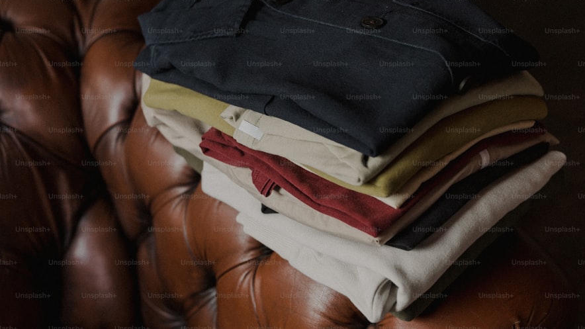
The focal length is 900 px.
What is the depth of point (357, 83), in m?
0.80
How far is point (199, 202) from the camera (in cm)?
109.5
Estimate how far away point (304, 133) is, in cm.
81.7
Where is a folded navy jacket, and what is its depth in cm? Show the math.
Position in the image: (323, 34)
Opposite edges: (144, 14), (531, 64)
Span in the image = √((531 − 144)² + (64 − 14)²) = 390 px
Actual span ≈ 37.4 cm
Distance from the camera = focal length × actual span / span in the image = 900 × 37.4 / 390 = 86.3 cm
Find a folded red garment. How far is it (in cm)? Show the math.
Position in the image: (332, 192)
Opposite edges: (202, 150), (544, 132)
Span in the image = √((544 − 202)² + (150 − 132)²) = 342 px
Actual span ≈ 31.7 cm
Distance from the camera = focal length × actual span / span in the image = 900 × 31.7 / 342 = 83.4 cm
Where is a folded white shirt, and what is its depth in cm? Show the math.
Position in the image: (370, 262)
Opposite edges: (246, 233), (564, 161)
Span in the image = √((564 − 246)² + (233 − 161)²) = 326 px
Actual span ≈ 30.7 cm
Distance from the camera = focal length × actual span / span in the image = 900 × 30.7 / 326 = 84.8 cm
